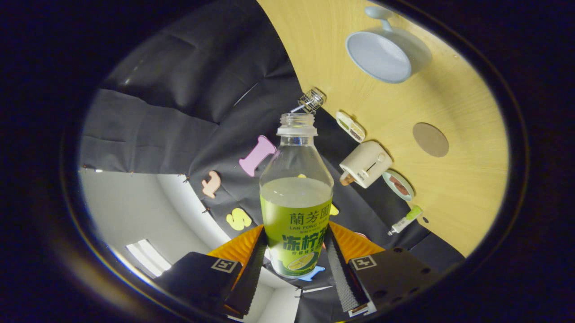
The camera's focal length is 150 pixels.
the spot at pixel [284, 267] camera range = 112 millimetres.
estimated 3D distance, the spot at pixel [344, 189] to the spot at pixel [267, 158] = 502 millimetres.
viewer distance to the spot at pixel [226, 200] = 1025 millimetres.
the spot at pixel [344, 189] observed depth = 760 millimetres.
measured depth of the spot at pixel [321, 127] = 757 millimetres.
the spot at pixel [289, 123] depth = 107 millimetres.
